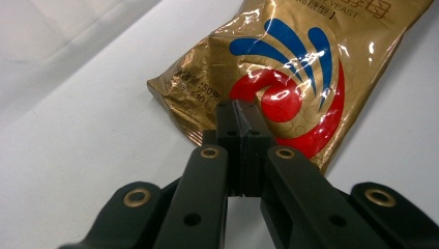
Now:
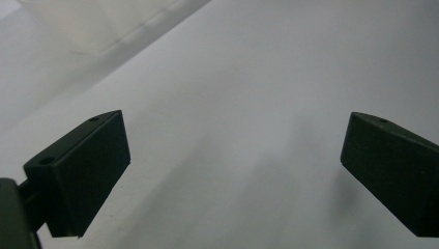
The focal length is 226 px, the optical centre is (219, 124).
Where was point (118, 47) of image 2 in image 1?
[68, 51]
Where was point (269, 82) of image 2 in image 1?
hidden
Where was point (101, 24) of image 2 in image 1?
[39, 24]
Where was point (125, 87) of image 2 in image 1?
[78, 102]
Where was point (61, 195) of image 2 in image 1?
on the gripper
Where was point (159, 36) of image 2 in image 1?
[118, 35]
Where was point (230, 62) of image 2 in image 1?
hidden
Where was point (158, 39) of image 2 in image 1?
[117, 39]
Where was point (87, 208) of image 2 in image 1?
on the gripper
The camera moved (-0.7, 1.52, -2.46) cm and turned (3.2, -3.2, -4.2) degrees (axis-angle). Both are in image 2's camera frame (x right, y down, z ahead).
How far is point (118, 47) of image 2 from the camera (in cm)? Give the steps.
In image 1: (68, 51)
Lens distortion: small
Without the rotation = (68, 51) rotated by (-3.2, 3.2, 4.2) degrees = (93, 57)
Disparity in x = 93 - 118 = -25 px
Pixels from centre = 93 - 219 = -126 px
Depth = (focal length × move right - pixels from centre × move ahead) / disparity = (226 × (-0.7) - (-126) × (-2.46)) / (-25) = (-158.2 - 309.96) / (-25) = -468.16 / (-25) = 18.7 cm
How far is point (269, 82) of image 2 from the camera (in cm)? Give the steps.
In image 1: hidden, so can't triangulate
Estimated depth ≈ 15.3 cm
